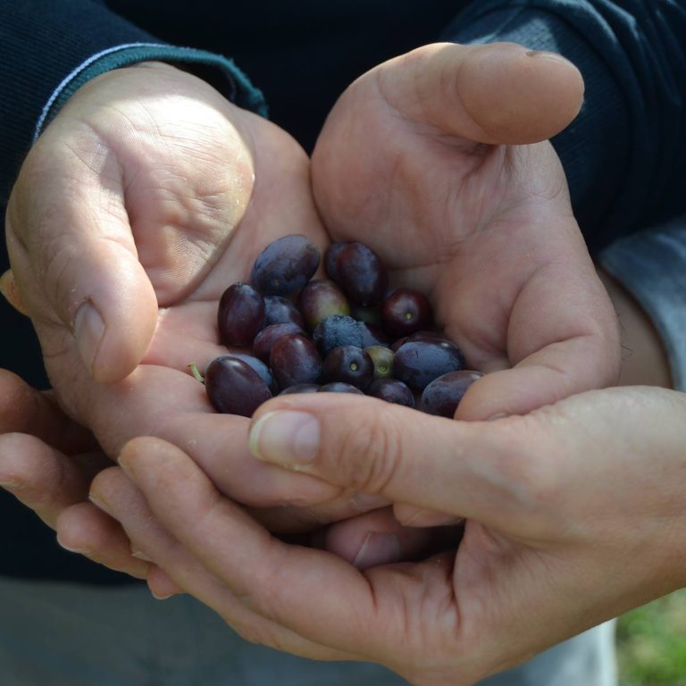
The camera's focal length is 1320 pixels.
| the dark purple olive seen at [425, 362] distance to camera | 32.7 cm. |
| nearer item, the surface at [220, 496] vs the surface at [430, 4] | The surface at [220, 496]. |
| range to the surface at [389, 276] | 37.6 cm. |
| the surface at [389, 276] / the dark purple olive seen at [425, 362] distance | 5.5 cm. |
